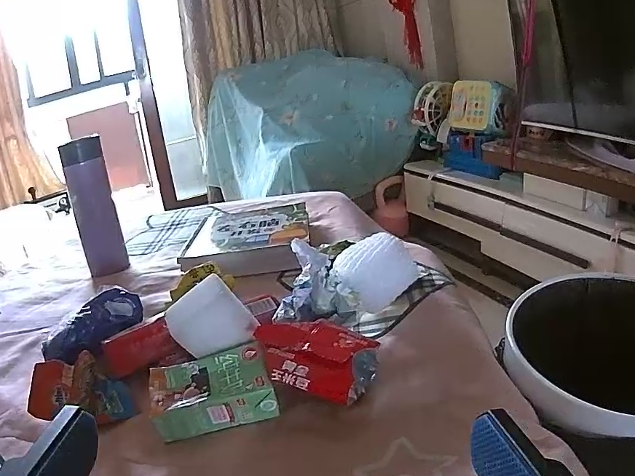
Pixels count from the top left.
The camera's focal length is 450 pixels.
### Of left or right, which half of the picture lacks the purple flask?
right

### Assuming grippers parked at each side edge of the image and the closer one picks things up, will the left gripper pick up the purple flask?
yes

